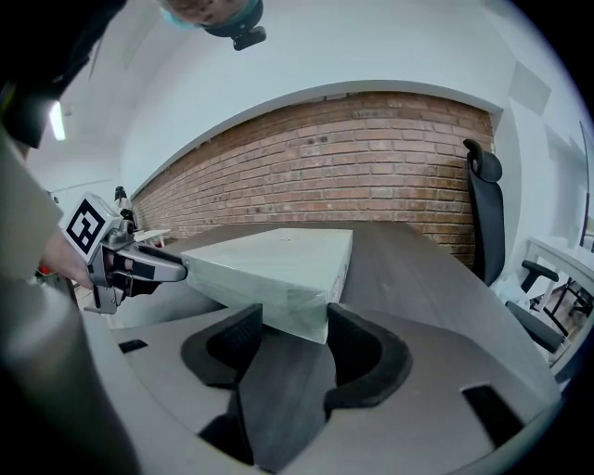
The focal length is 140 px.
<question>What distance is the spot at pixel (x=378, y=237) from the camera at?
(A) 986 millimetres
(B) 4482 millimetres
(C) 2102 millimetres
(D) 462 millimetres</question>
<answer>D</answer>
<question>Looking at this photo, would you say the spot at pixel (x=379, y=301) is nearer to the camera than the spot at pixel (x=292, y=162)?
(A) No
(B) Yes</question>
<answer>B</answer>
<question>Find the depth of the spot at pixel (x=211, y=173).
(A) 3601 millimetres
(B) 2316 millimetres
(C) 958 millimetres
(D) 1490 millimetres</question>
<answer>C</answer>
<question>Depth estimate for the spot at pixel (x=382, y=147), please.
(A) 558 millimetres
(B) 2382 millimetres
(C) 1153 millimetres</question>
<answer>A</answer>
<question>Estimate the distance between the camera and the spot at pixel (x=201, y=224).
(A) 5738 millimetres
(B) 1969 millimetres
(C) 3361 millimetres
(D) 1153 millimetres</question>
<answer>D</answer>
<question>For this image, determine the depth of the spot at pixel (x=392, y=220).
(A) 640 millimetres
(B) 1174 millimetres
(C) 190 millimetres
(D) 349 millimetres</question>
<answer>A</answer>
